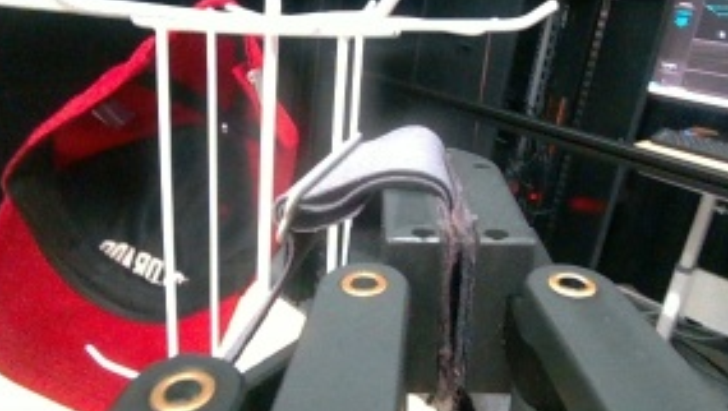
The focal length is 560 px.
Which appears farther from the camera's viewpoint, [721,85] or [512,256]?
[721,85]

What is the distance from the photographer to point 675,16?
4.350 ft

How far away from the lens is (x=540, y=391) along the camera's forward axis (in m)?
0.074

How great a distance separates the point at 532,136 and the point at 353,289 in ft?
3.653

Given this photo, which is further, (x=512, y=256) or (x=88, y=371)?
(x=88, y=371)

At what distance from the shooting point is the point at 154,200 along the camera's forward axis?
1.365 ft

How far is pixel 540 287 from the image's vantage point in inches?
2.90

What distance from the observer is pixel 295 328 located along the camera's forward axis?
0.699m

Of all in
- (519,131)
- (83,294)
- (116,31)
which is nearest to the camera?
(83,294)

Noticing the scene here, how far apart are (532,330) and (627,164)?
1.040m

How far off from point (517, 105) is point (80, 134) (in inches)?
71.39

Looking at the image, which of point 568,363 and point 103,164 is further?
point 103,164

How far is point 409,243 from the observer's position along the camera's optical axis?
0.270 feet

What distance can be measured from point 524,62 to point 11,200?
1835 millimetres

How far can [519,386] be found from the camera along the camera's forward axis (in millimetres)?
79

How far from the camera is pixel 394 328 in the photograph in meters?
0.066

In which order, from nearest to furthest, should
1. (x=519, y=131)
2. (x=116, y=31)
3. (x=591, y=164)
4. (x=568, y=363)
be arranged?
(x=568, y=363)
(x=519, y=131)
(x=116, y=31)
(x=591, y=164)

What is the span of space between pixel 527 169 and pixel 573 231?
302 millimetres

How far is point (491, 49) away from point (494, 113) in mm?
463

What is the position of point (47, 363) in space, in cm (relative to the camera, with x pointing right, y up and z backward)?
(-21.2, -10.6, -38.4)

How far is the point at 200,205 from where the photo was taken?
1.328ft

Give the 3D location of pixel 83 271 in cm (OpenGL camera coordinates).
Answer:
(-19.1, -4.5, -38.5)

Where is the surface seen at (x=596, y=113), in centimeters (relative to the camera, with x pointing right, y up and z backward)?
(74.7, 29.6, -174.3)
